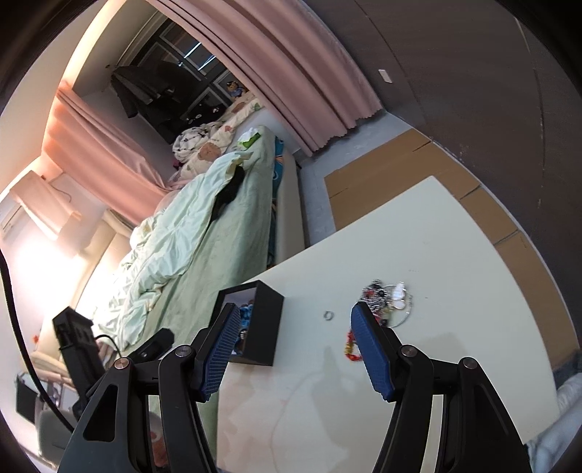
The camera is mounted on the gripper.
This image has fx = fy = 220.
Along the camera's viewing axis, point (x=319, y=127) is one hundred forty-four centimetres out.
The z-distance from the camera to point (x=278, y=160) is one hundred twenty-two centimetres.
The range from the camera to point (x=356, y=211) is one hundred three centimetres.
